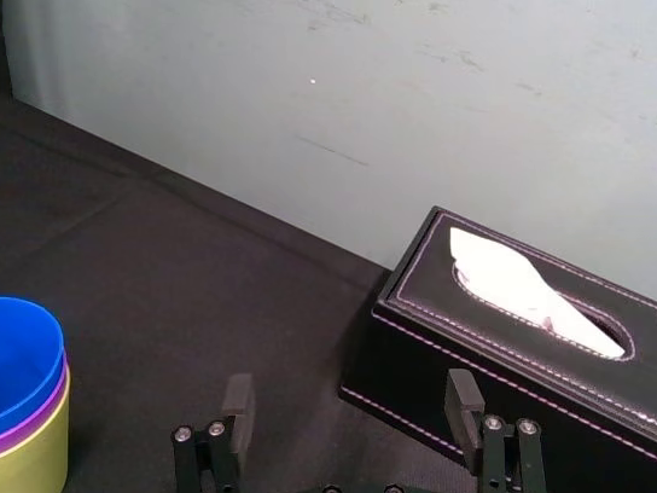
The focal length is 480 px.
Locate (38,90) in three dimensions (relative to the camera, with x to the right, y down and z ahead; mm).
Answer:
(-571, -308, 911)

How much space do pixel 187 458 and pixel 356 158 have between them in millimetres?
582

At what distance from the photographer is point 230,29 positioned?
0.67 m

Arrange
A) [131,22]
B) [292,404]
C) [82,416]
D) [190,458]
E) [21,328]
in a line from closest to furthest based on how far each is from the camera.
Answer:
[190,458]
[21,328]
[82,416]
[292,404]
[131,22]

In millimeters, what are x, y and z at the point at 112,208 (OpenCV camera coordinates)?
(-194, -34, 424)

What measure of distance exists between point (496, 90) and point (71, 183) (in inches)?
18.65

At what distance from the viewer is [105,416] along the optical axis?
0.28m

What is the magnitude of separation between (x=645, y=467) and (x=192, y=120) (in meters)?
0.74

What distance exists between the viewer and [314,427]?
305 mm

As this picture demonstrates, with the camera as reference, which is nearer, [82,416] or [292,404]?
[82,416]

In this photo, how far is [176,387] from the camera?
12.02 inches

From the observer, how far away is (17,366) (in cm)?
22.2

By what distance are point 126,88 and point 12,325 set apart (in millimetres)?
710

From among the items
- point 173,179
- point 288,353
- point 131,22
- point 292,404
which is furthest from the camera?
point 131,22

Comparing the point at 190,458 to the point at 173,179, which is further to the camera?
the point at 173,179

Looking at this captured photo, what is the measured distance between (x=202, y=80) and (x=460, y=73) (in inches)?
15.67

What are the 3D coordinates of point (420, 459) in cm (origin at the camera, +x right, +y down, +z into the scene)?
(5.9, 13.6, 30.5)

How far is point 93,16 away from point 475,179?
66.4cm

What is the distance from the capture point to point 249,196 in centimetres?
81.2

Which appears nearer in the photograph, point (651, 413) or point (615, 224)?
point (651, 413)

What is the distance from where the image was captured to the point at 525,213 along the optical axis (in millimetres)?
622

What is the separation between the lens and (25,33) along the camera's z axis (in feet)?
2.78

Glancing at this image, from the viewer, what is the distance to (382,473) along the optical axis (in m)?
0.29
